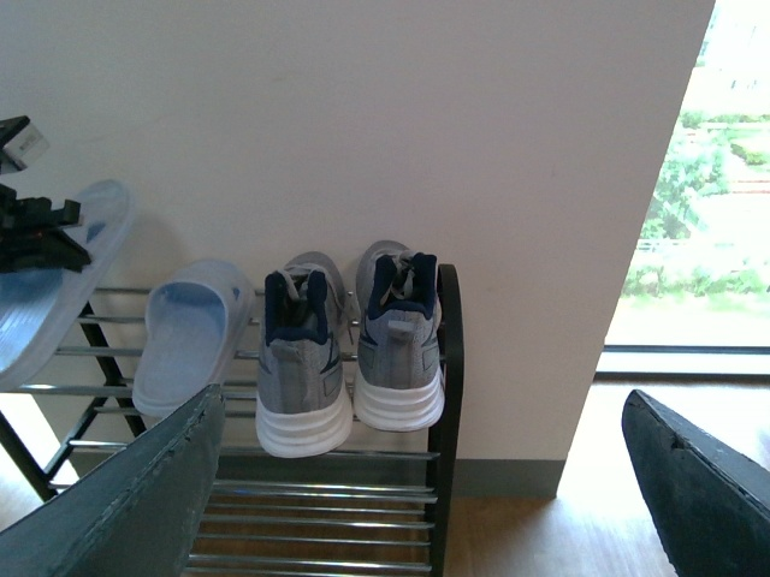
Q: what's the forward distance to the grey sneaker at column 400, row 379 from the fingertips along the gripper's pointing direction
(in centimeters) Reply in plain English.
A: Roughly 23.8 cm.
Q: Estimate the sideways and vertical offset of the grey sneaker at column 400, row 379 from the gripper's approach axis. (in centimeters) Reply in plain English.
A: Shift 0.4 cm to the right and 19.5 cm down.
